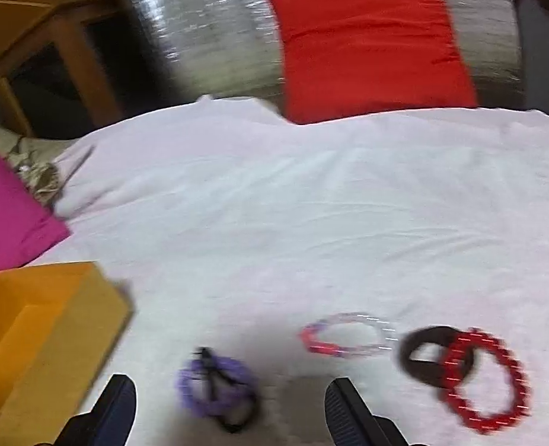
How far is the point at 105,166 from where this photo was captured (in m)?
0.617

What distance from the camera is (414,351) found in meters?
0.202

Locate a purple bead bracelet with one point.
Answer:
(216, 386)

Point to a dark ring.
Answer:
(429, 354)

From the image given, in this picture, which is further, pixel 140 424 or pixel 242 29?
pixel 242 29

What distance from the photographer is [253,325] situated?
0.262 metres

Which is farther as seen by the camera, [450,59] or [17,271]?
[450,59]

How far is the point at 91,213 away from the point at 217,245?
36.2cm

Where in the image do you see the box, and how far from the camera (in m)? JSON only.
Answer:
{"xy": [32, 336], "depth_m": 0.317}

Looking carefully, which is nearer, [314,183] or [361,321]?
[361,321]

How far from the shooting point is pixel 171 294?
319mm

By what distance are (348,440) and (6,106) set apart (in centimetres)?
124.4

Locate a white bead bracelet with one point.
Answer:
(291,440)

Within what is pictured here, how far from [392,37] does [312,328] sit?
65.6 cm

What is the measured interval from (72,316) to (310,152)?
1.204ft

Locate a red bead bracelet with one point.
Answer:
(485, 384)

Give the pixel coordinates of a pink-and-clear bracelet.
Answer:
[346, 339]

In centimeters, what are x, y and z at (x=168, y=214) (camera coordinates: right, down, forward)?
(-13.9, -1.2, 46.8)

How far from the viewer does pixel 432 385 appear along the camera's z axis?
0.182 metres

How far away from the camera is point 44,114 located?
92.1cm

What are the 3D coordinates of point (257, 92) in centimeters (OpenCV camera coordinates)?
(-4.0, -36.8, 98.0)

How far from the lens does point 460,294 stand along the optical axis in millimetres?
232

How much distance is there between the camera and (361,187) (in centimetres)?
38.2
